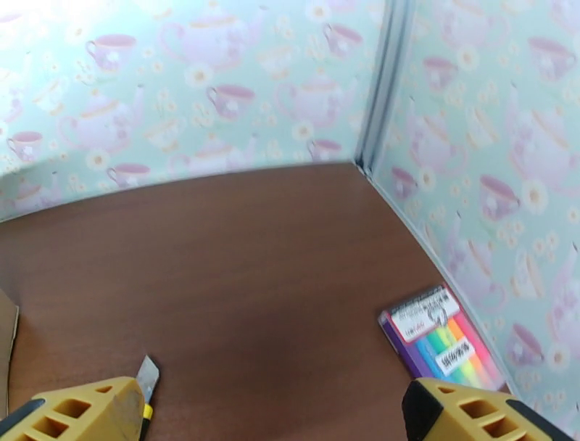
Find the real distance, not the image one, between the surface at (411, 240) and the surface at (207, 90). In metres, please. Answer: 0.338
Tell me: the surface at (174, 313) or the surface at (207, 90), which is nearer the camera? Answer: surface at (174, 313)
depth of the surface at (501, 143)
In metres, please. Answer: 0.271
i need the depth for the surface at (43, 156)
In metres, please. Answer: 0.331
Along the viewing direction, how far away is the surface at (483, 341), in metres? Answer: 0.247
